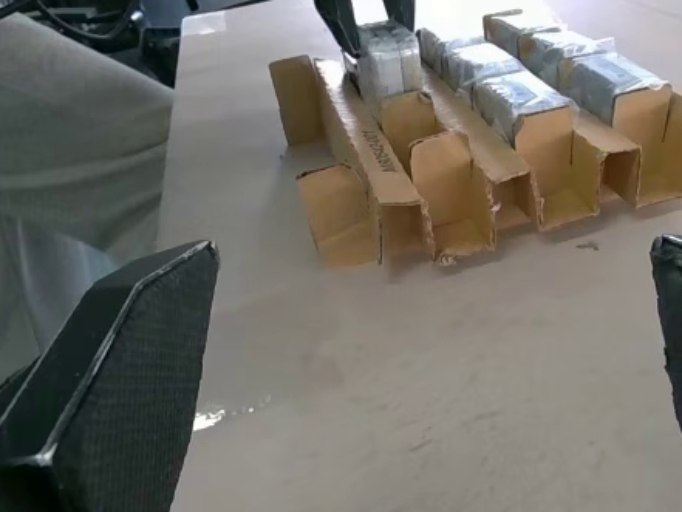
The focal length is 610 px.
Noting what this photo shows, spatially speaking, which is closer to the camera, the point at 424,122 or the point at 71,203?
the point at 424,122

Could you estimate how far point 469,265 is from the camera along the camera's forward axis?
0.806ft

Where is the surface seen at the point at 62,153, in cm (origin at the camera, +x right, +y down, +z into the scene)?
(-29.8, -11.1, 66.8)

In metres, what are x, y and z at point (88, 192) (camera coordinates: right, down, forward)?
(-0.279, -0.072, 0.694)

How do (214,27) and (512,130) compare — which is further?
(214,27)

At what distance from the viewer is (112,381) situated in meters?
0.07

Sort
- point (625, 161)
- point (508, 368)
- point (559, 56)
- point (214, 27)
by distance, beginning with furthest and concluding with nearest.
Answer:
point (214, 27) → point (559, 56) → point (625, 161) → point (508, 368)

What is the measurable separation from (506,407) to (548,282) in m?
0.06

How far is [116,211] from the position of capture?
0.71 m

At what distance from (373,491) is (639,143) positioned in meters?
0.18

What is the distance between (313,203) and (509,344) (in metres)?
0.09

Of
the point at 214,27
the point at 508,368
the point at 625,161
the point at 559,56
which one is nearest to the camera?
the point at 508,368

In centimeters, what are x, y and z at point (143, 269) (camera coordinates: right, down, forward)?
(-2.6, 0.2, 8.4)

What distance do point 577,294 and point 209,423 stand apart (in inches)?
5.32

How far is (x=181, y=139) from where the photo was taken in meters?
0.40

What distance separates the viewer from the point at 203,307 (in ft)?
0.32

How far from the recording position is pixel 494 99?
0.26m

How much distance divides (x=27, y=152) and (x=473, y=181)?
1.869 feet

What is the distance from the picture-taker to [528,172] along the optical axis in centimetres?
22.9

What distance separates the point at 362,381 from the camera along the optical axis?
0.21m

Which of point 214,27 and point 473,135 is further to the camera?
point 214,27

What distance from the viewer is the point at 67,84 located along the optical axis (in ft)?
2.11
